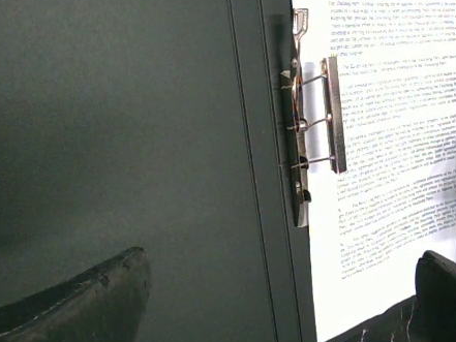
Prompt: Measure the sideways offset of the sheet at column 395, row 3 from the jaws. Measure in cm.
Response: Around 7.6 cm right.

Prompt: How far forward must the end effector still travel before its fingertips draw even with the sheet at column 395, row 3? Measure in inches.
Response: Still 8.7 in.

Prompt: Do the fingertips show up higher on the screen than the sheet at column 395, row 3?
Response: No.

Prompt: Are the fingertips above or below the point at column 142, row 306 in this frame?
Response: In the frame, the fingertips are above the point at column 142, row 306.

